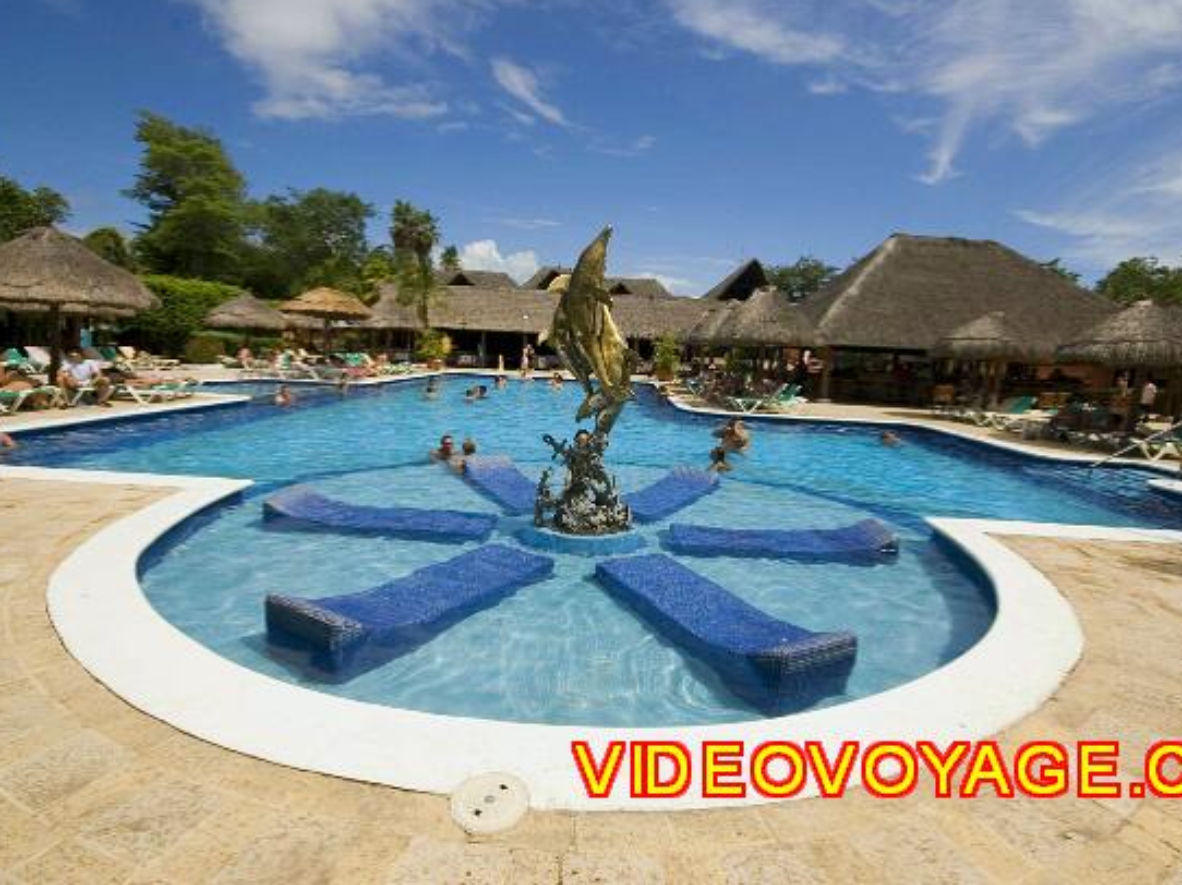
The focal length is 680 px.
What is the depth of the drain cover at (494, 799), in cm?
271.9
